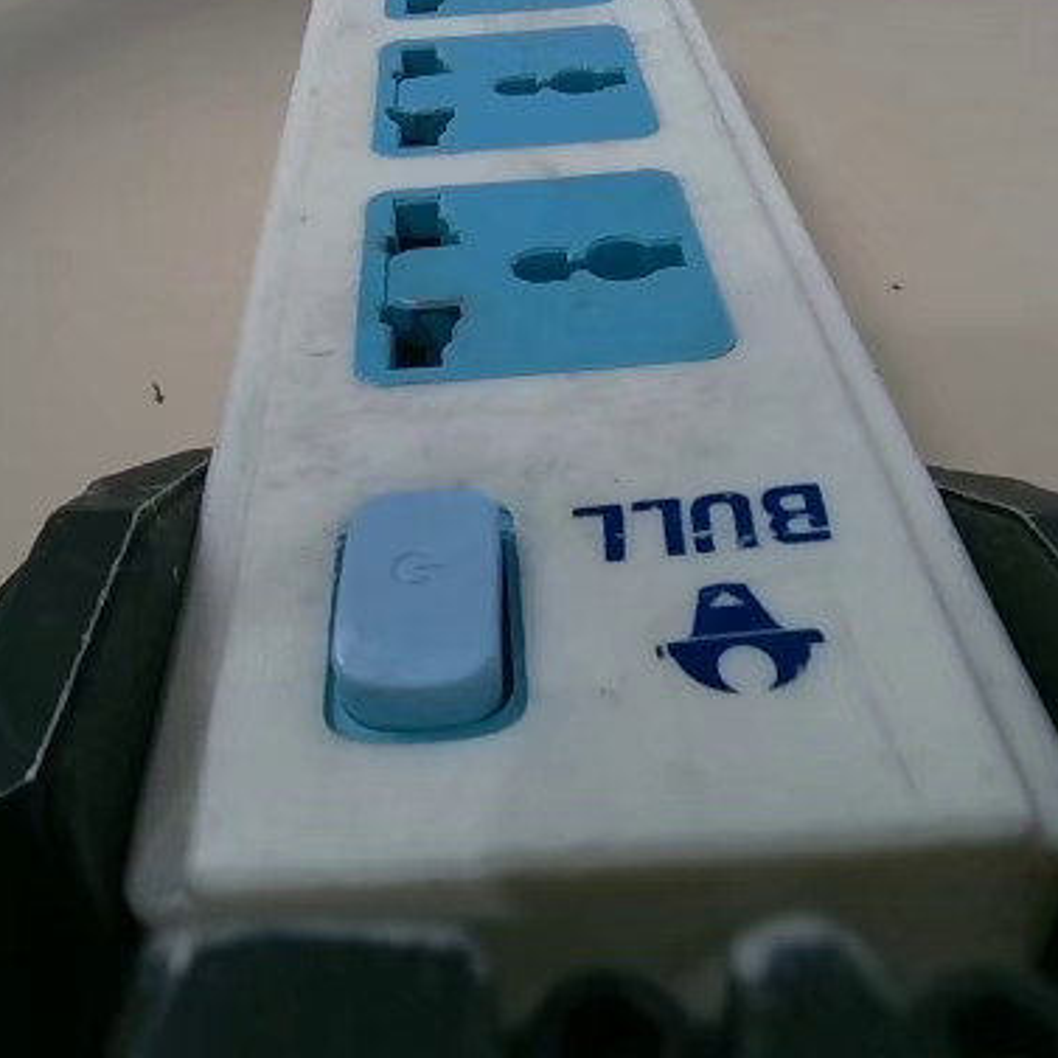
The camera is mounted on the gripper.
In reality, the pale blue switch is 10 millimetres wide.
A straight line from the pale blue switch at (419, 582) to the power strip at (596, 649) would be 12 millimetres long.
